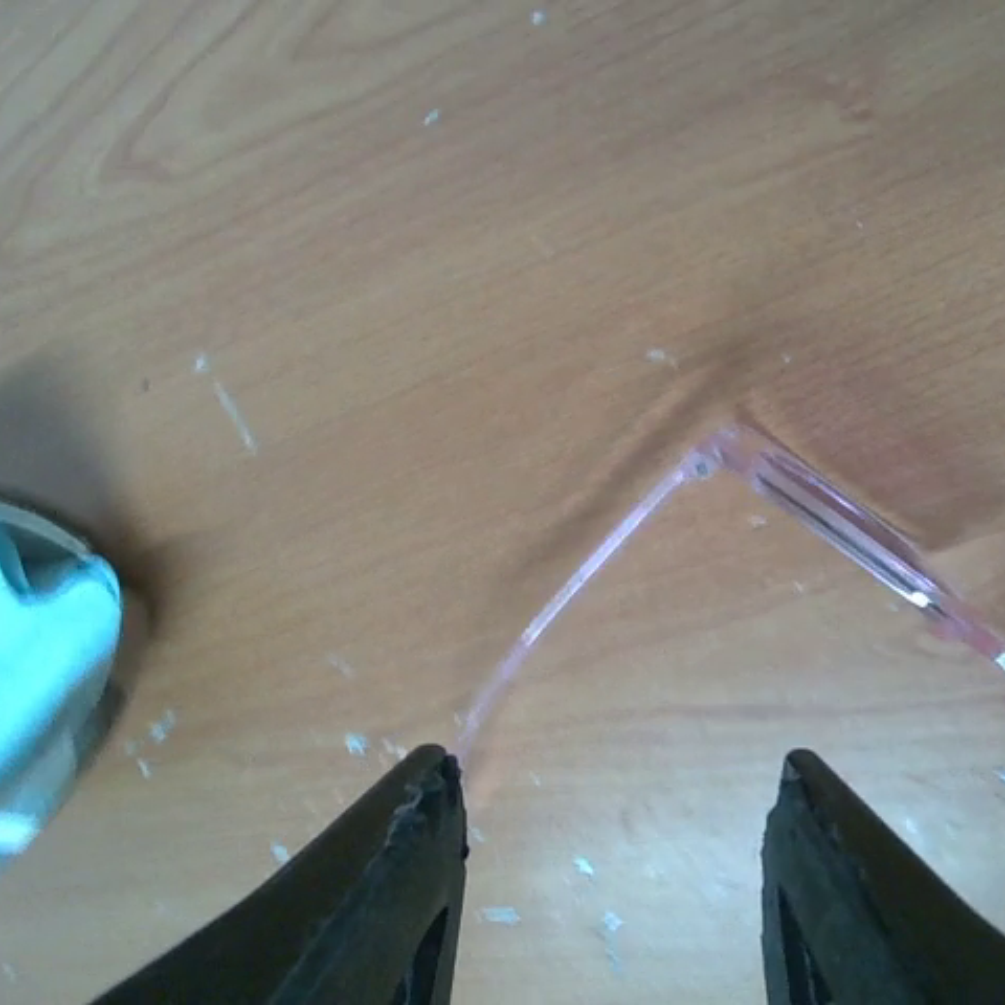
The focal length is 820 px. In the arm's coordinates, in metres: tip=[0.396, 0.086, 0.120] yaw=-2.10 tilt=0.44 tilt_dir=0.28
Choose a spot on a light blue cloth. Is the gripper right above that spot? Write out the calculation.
Light blue cloth: at (21, 633)
Going straight down, the gripper lands at: (768, 553)
Offset right in the picture ≈ -0.241 m
Offset up in the picture ≈ -0.041 m
Picture right, in the arm's axes = (cos(yaw), sin(yaw)) = (cos(-2.10), sin(-2.10)) = (-0.505, -0.863)
Picture up, in the arm's axes = (-sin(yaw), cos(yaw)) = (0.863, -0.505)
Move = offset right * picture right + offset up * picture up = -0.241 * (-0.505, -0.863) + (-0.041) * (0.863, -0.505) = (0.086, 0.229) m
New position = tip + move = (0.396, 0.086) + (0.086, 0.229) = (0.482, 0.315) m
Length of the move = sqrt(0.086^2 + 0.229^2) = 0.245 m
Lined up (within 0.02 m)? 0.245 >= 0.02, so no
